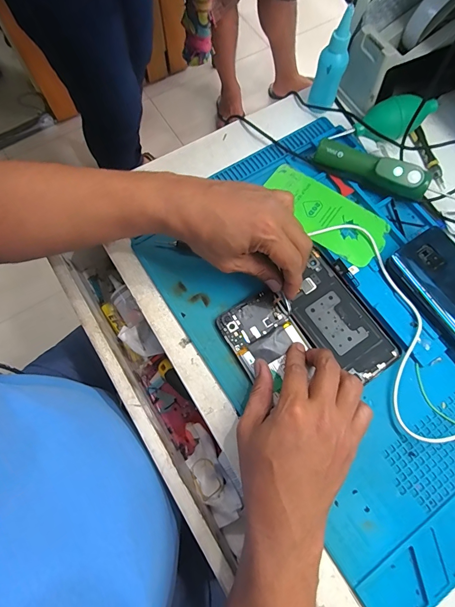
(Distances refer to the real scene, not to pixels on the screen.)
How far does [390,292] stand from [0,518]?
1.289 feet

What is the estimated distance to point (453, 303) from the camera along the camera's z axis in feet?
1.214

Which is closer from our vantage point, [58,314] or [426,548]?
[426,548]

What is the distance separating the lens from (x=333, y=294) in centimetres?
39.5

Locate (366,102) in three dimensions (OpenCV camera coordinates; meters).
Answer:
(0.184, -0.267, 0.457)

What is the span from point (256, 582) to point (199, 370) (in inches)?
7.14

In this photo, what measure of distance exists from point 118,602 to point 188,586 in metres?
0.270

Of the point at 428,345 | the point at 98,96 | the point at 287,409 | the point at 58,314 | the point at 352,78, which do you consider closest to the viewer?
the point at 287,409

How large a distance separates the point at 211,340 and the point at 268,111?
34.0 centimetres

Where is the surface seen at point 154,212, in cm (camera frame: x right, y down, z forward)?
(-6.5, -8.1, 31.2)

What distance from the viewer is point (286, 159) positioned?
450mm

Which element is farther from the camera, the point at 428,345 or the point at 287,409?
the point at 428,345

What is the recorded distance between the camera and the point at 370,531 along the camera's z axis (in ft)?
1.066

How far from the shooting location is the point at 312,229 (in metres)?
0.412

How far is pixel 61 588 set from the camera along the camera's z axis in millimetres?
218

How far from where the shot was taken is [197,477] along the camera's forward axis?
1.358 feet

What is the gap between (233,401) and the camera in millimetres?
362

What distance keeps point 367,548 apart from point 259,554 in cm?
12.0

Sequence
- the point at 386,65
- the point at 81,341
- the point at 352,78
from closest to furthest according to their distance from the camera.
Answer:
the point at 386,65
the point at 352,78
the point at 81,341

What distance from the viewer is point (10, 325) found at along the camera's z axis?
1150 mm

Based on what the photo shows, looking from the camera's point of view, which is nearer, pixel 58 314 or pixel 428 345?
pixel 428 345

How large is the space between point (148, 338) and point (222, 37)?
3.751 ft

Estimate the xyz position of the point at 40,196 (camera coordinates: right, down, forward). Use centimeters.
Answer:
(-16.6, -9.5, 31.3)
